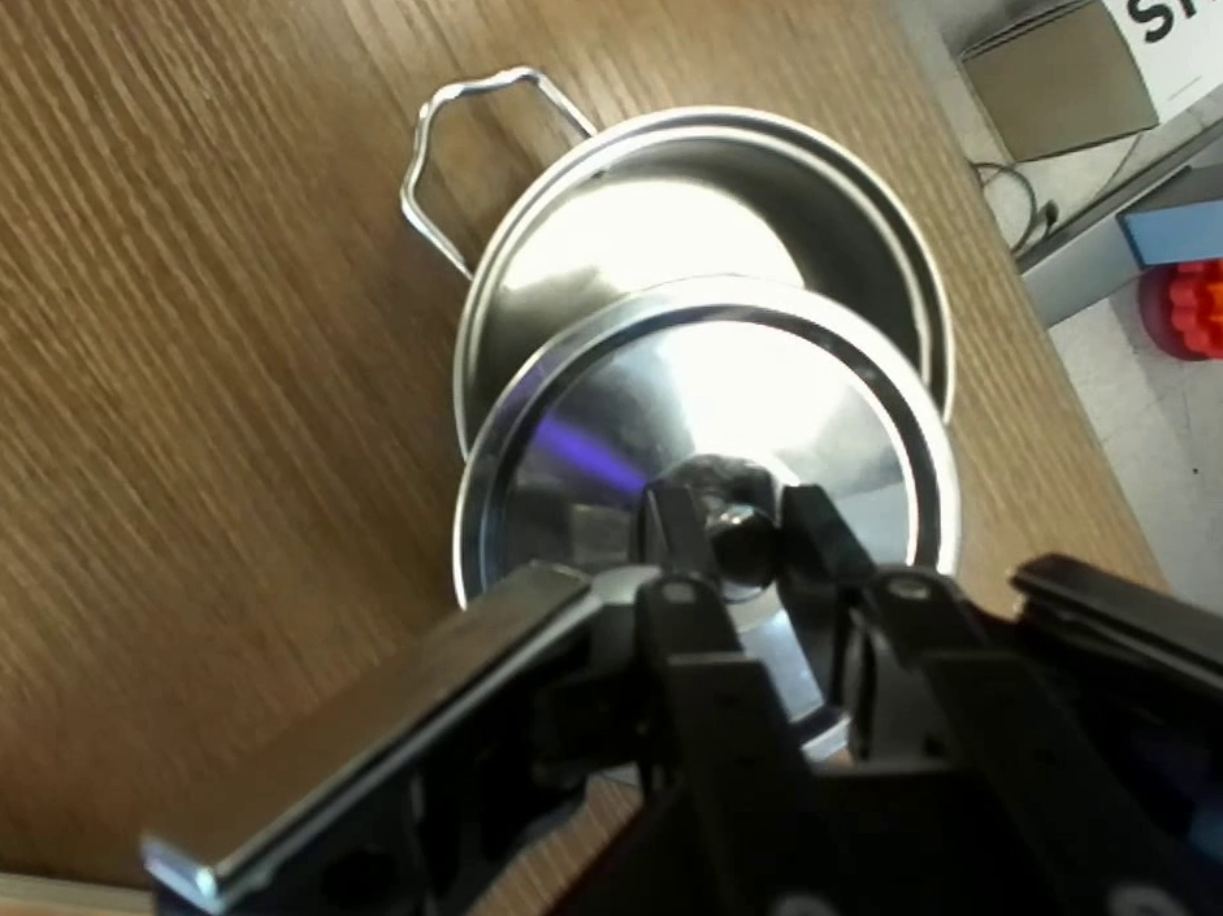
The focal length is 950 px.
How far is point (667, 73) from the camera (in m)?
0.210
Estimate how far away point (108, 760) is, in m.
0.198
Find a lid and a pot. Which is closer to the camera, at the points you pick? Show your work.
Lid: pixel (719, 387), depth ≈ 17.9 cm
Pot: pixel (707, 190), depth ≈ 20.2 cm
Comparison: 17.9 < 20.2
Answer: lid
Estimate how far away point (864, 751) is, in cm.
13.1
